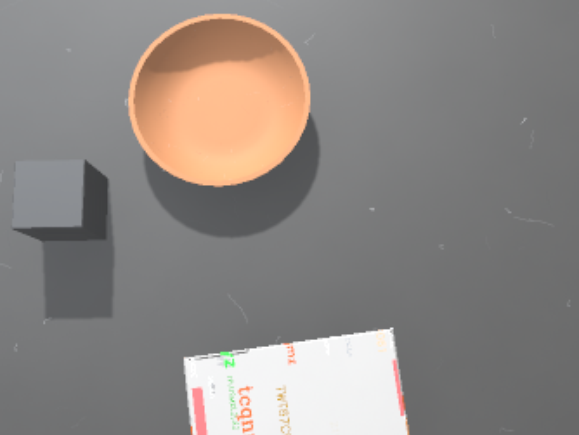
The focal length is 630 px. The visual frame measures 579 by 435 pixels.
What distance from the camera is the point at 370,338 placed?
25.6cm

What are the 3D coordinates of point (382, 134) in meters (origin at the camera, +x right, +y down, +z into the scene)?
(0.056, -0.050, 0.380)

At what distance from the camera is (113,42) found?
0.402 metres

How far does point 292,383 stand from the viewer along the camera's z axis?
254 mm

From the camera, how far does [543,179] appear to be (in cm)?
36.8

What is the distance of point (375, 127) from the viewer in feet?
1.250

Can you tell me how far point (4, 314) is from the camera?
1.213 ft

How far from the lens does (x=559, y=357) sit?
345 millimetres

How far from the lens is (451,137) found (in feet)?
1.236

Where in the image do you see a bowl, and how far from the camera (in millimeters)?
[219, 99], 386 millimeters

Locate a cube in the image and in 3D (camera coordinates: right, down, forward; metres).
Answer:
(59,200), at (-0.120, -0.009, 0.344)

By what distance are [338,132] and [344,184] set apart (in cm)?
3.2

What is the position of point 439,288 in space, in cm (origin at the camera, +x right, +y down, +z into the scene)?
(8.6, 4.1, 35.8)

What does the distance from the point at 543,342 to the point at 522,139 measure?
12.1 cm
